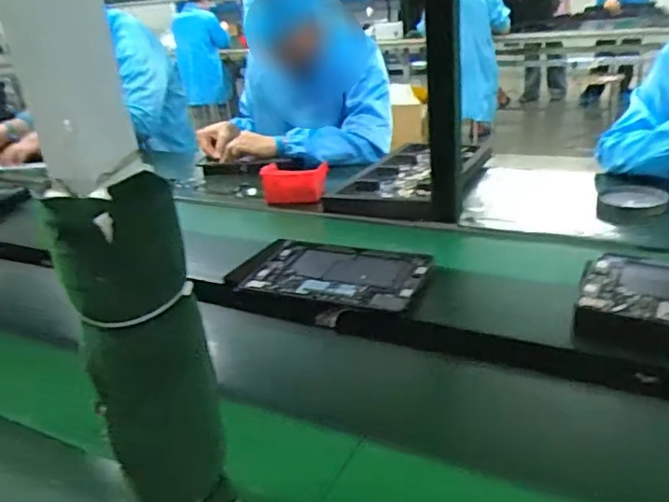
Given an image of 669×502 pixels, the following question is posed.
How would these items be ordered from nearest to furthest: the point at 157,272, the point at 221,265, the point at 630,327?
1. the point at 157,272
2. the point at 630,327
3. the point at 221,265

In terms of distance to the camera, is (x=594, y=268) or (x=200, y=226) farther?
(x=200, y=226)

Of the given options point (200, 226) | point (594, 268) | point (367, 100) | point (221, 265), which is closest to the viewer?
point (594, 268)

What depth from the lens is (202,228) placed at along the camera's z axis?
1.054 meters

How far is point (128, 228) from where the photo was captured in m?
0.336

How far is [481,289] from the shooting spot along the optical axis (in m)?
0.942

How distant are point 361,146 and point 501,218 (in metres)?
0.644

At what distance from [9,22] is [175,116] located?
1413 mm

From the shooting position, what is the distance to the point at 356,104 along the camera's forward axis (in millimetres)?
1333

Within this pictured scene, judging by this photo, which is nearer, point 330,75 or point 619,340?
point 619,340

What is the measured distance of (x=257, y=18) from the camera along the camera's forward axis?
1336mm

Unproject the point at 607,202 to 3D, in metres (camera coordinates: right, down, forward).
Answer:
(0.468, -0.084, 0.997)

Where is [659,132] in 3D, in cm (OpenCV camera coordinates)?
(57.4, -20.9, 102.9)

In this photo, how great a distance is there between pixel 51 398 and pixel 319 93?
2.870 feet

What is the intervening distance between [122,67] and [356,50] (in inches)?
22.88

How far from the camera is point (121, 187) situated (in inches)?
12.94

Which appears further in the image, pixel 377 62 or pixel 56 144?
pixel 377 62

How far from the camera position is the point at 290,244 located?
0.930 meters

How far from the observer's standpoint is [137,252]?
13.71 inches

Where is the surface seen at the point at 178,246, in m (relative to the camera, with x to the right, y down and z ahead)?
(-0.103, -0.003, 0.383)

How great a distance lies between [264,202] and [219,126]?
0.308m

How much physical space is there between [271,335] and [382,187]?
481 mm

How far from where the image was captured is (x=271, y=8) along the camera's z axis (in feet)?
4.337
